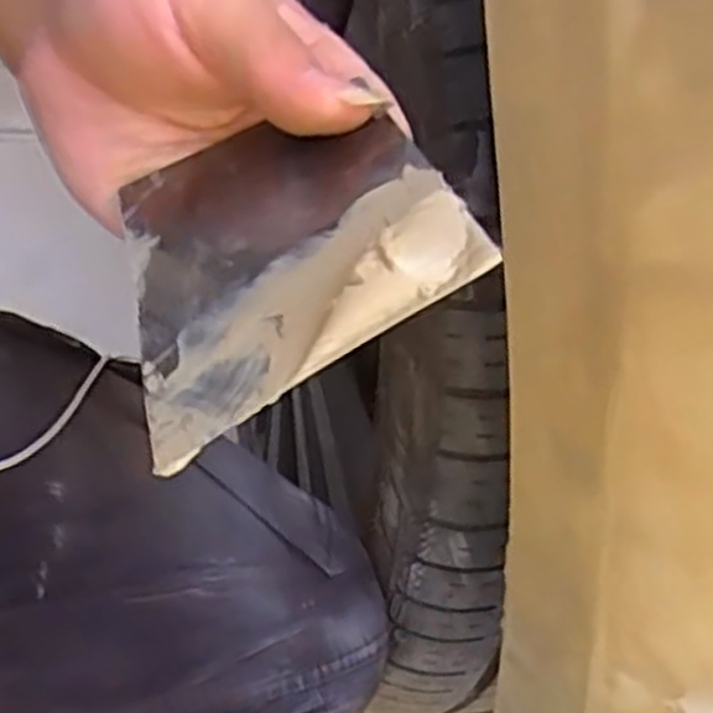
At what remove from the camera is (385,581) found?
441 millimetres

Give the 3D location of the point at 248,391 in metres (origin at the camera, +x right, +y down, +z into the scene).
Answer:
(-0.020, 0.008, 0.179)

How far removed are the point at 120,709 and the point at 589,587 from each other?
19.7cm

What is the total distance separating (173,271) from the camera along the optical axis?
0.747 feet

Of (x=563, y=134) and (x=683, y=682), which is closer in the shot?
(x=683, y=682)

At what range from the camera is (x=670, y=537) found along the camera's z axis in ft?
0.818

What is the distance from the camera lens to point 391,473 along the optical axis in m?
0.423

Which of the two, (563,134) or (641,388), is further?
(563,134)

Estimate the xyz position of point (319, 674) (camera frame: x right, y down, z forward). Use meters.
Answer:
(-0.017, 0.143, 0.396)

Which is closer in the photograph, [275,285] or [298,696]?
[275,285]

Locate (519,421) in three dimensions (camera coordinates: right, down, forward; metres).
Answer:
(0.057, 0.023, 0.317)

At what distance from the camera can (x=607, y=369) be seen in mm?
269

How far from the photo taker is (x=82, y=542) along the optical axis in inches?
14.88

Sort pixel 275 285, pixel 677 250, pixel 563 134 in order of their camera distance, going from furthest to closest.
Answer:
pixel 563 134
pixel 677 250
pixel 275 285

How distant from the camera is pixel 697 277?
23.8 cm

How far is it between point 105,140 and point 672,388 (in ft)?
0.565

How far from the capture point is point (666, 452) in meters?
0.247

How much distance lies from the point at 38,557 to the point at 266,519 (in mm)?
96

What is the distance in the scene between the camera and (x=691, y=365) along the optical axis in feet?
0.783

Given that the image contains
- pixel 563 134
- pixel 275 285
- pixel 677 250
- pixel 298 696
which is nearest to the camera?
pixel 275 285

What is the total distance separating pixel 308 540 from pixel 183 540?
58mm

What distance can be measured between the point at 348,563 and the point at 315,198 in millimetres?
242

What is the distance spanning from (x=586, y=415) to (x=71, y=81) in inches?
6.97
